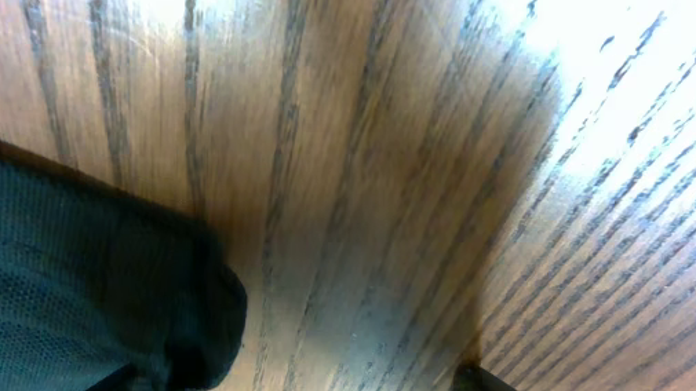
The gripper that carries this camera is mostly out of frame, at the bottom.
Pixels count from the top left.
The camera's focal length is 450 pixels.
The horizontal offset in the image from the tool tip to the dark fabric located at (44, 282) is 4.4 centimetres left.
